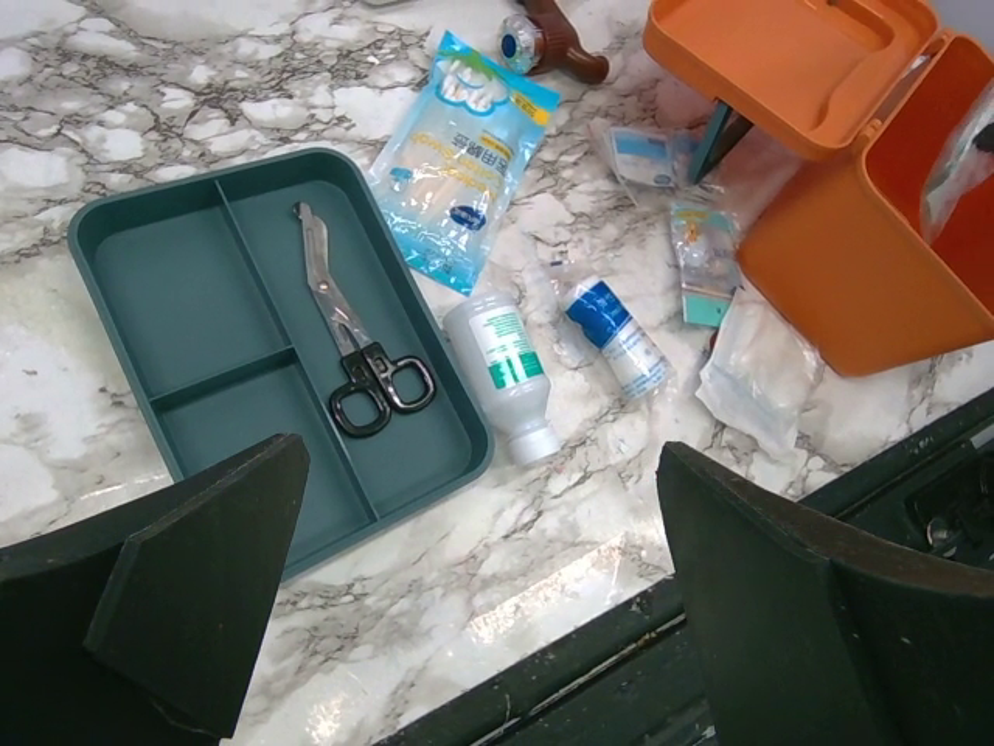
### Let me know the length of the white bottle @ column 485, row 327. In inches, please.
around 3.9 inches

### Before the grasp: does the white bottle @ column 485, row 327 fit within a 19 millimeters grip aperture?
Nope

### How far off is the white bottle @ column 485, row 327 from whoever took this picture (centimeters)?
Around 34.4 centimeters.

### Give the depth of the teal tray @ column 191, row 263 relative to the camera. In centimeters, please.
Its depth is about 34.0 centimeters.

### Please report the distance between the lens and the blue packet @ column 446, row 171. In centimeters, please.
I'd estimate 39.9 centimeters.

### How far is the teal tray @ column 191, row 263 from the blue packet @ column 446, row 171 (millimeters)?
It comes to 166 millimeters.

